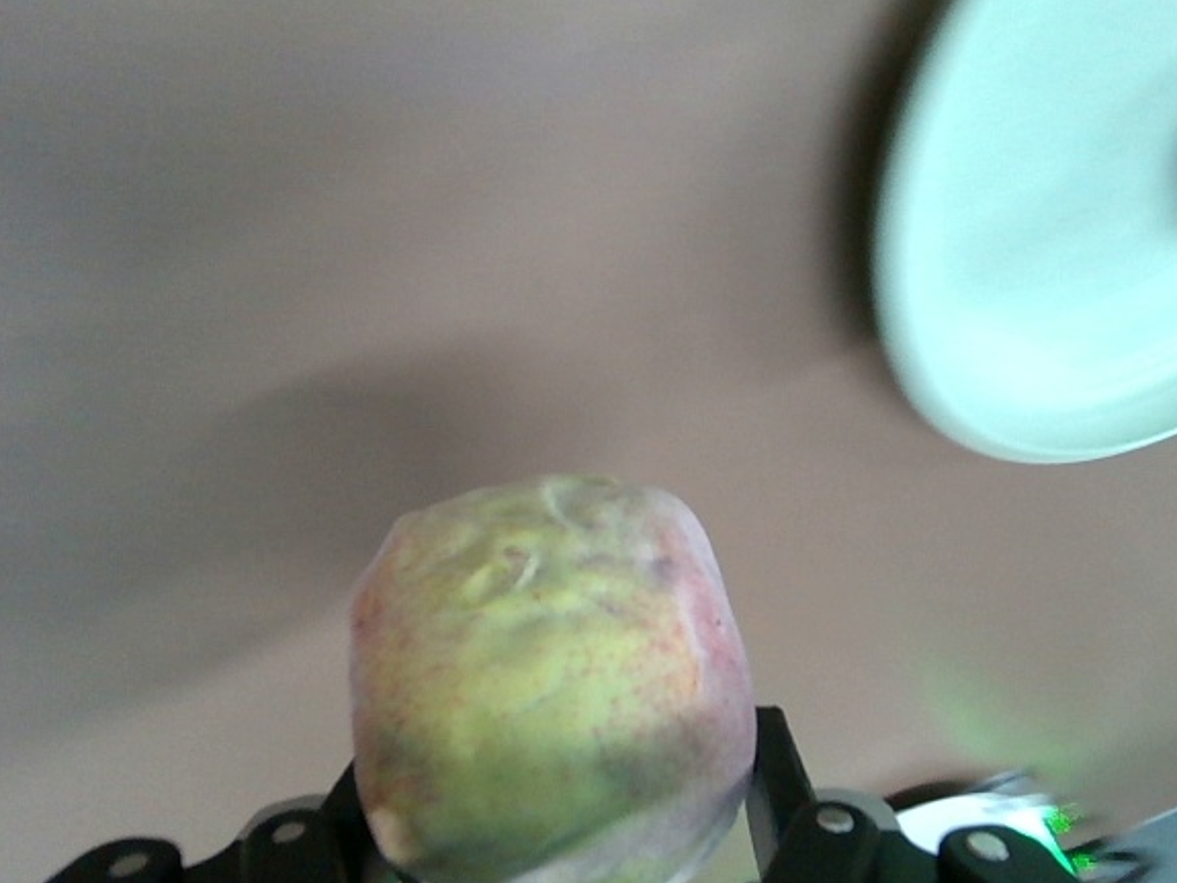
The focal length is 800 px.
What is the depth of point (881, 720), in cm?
43.2
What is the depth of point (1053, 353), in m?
0.29
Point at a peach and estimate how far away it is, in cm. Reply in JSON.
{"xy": [551, 668], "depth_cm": 11.8}
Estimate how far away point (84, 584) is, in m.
0.25
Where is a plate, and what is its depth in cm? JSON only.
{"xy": [1077, 259], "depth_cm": 26.8}
